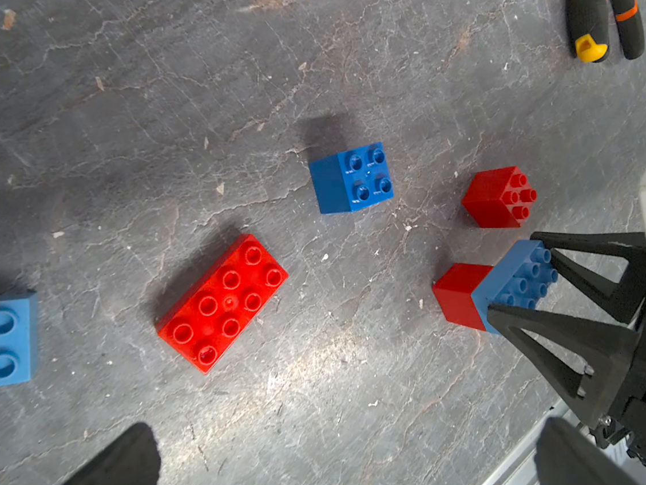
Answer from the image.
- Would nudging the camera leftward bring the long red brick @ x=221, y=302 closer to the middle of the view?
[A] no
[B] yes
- [B] yes
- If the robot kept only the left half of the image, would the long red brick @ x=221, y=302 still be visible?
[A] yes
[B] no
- [A] yes
